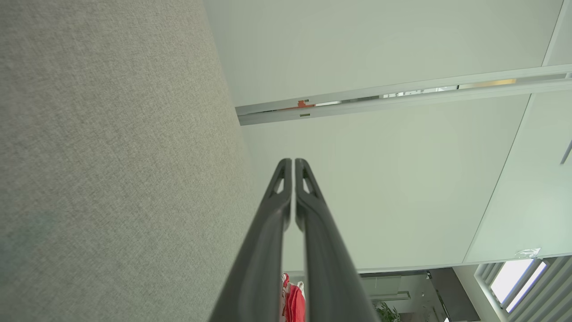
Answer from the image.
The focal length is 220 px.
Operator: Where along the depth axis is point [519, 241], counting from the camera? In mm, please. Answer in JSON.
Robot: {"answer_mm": 1042}
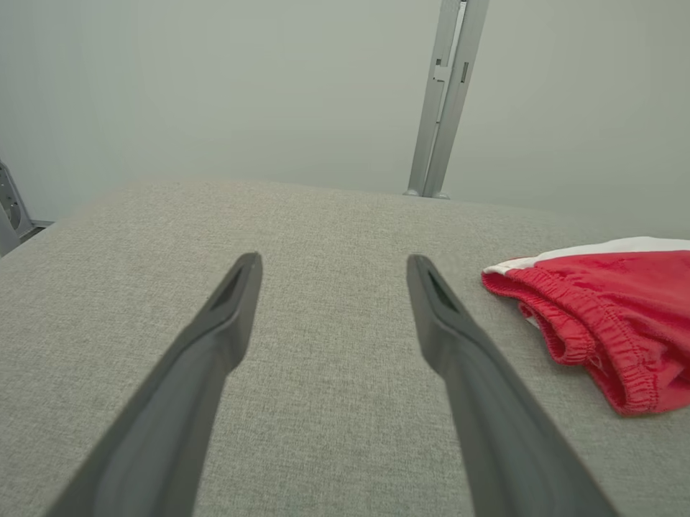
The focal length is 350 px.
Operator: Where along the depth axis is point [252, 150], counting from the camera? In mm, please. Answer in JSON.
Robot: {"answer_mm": 756}
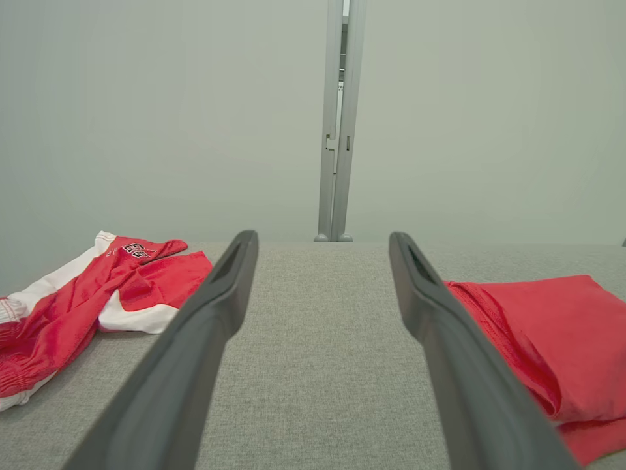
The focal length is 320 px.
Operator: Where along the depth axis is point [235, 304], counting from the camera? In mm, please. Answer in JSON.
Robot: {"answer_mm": 83}
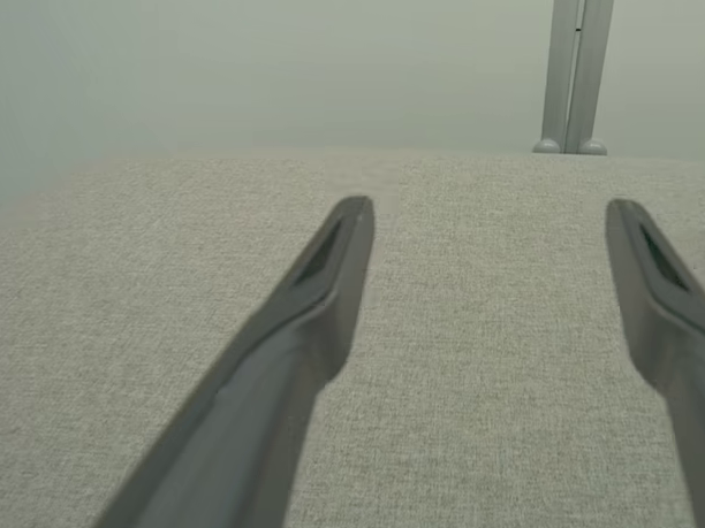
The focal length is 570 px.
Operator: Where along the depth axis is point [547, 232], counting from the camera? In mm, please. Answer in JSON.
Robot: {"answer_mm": 345}
